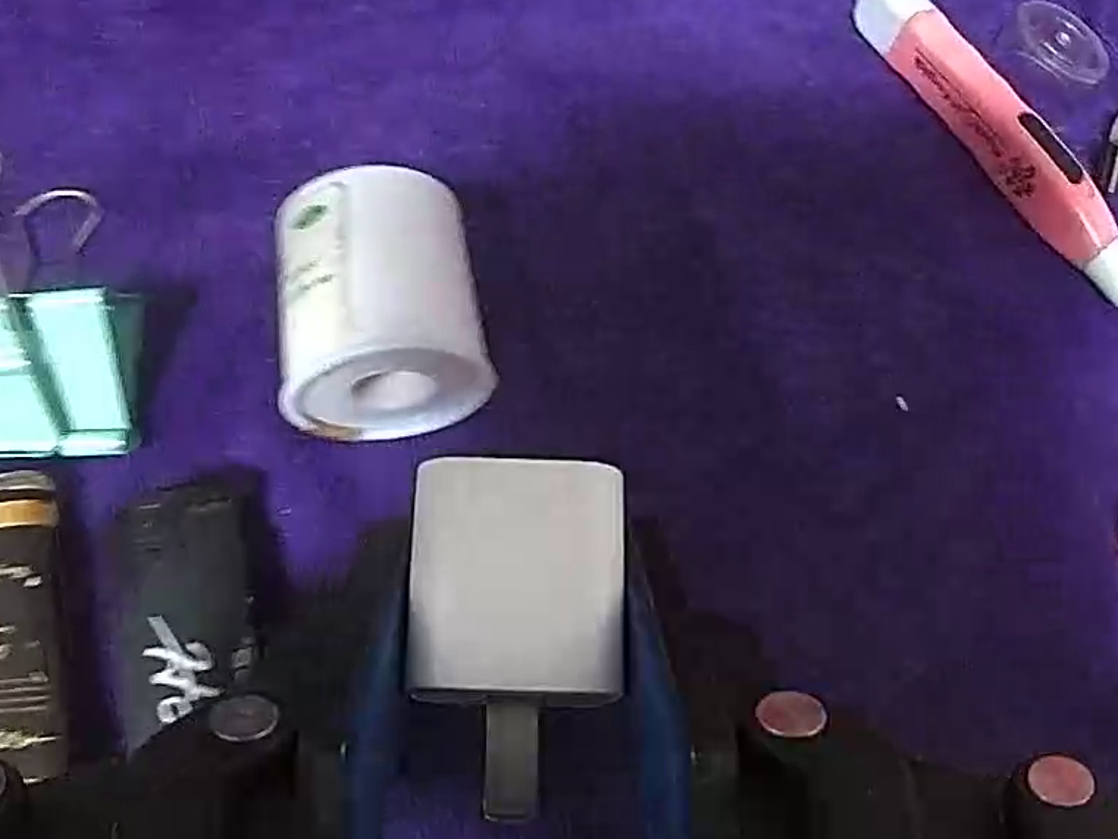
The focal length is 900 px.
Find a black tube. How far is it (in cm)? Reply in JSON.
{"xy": [187, 619], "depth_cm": 11.3}
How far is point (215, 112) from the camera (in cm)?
16.5
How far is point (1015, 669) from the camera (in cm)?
12.4
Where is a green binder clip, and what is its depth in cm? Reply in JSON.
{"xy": [13, 366], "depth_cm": 12.5}
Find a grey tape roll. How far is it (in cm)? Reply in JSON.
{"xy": [379, 310], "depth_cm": 11.9}
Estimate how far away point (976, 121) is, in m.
0.168
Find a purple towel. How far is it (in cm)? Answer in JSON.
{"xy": [601, 58], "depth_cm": 17.8}
